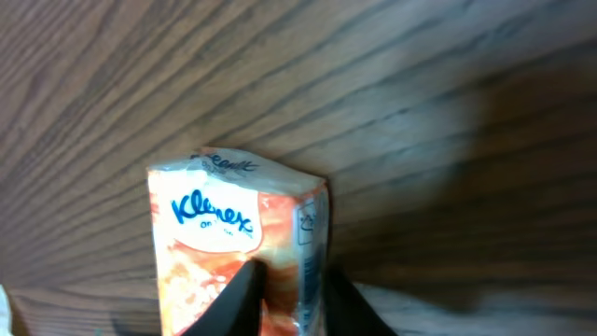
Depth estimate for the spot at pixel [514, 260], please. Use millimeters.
I'd estimate 76 millimeters.

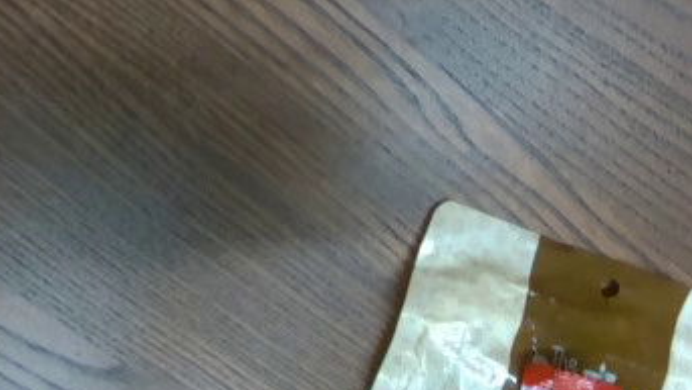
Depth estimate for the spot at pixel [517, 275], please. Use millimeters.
I'd estimate 251 millimeters.

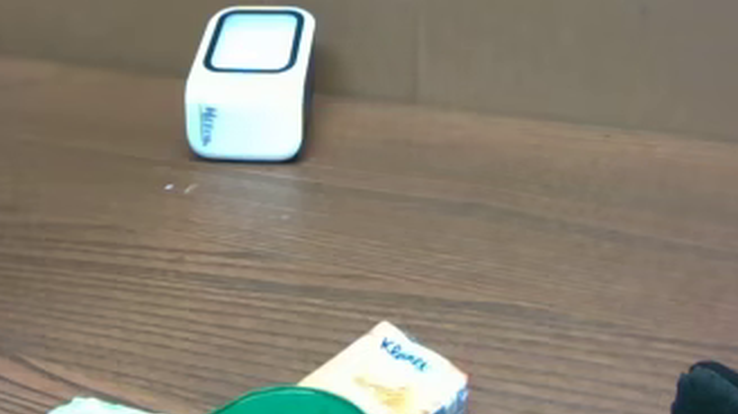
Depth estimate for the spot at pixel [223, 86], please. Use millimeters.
I'd estimate 529 millimeters.

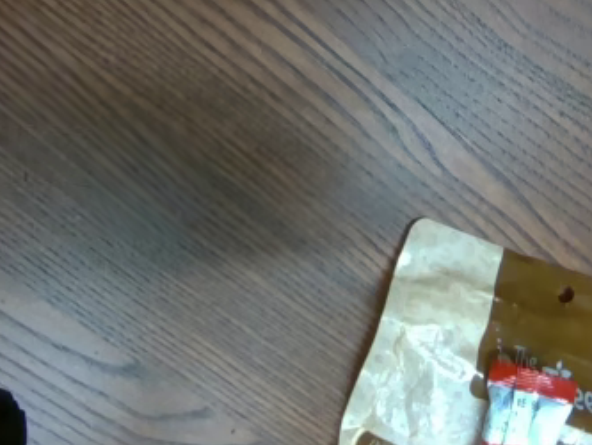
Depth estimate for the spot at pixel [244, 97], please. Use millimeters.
I'd estimate 228 millimeters.

